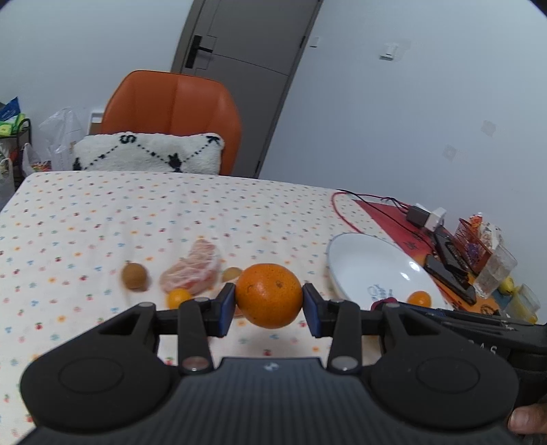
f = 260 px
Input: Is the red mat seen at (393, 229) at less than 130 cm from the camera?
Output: yes
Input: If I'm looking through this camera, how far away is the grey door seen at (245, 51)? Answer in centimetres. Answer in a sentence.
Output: The grey door seen at (245, 51) is at a depth of 145.0 cm.
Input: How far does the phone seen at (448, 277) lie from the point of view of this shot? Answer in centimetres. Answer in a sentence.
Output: The z-distance from the camera to the phone seen at (448, 277) is 44.5 cm.
